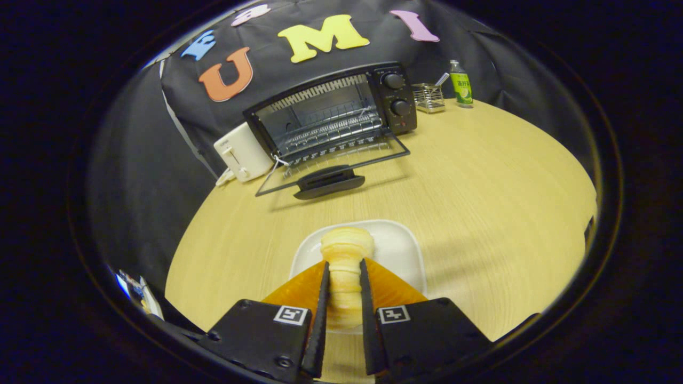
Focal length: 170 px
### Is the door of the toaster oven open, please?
Yes, the toaster oven door is open.

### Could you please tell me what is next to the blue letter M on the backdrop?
The M is yellow, not blue.

### Estimate the camera's range to the white plate at column 403, row 250.
That's 16.8 cm.

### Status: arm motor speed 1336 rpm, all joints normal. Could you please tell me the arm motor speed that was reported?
1336 rpm

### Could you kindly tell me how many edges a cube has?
Twelve edges

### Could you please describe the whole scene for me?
A two-fingered gripper is at a pale, layered food item on a white plate, on a light wood table. Behind it are a black toaster oven, a white appliance, a small wire basket and a green bottle. Colourful letters hang on a dark cloth backdrop.

